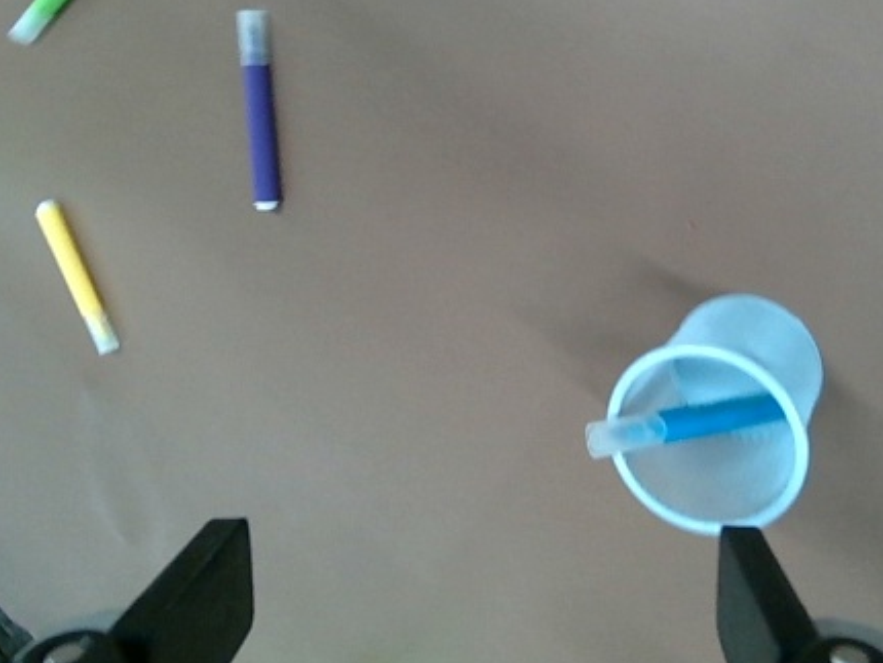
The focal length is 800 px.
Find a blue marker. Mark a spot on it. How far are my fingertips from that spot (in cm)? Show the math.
Where the fingertips would meet: at (492, 542), depth ≈ 16.4 cm
Blue marker: at (255, 23), depth ≈ 52.0 cm
Forward = object depth - fingertip depth = 52.0 - 16.4 = 35.6 cm
Right of the fingertips ≈ -17.9 cm
Down from the fingertips ≈ -21.1 cm
Total distance = √(forward² + right² + down²) = √(35.6² + (-17.9)² + (-21.1)²) = 45.1 cm
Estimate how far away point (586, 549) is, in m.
0.50
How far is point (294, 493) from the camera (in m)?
0.61
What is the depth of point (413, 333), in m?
0.53
